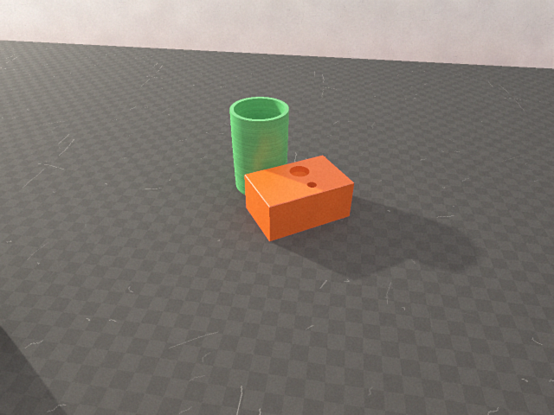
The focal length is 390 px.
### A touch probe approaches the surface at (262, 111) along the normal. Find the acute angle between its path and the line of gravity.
90 deg

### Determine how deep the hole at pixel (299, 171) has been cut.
0.5 centimeters

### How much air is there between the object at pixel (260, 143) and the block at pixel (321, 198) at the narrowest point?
0.5 centimeters

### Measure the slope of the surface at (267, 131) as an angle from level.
90 deg

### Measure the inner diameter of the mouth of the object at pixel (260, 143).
4.2 centimeters

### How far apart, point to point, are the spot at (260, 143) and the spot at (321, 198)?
6.6 centimeters

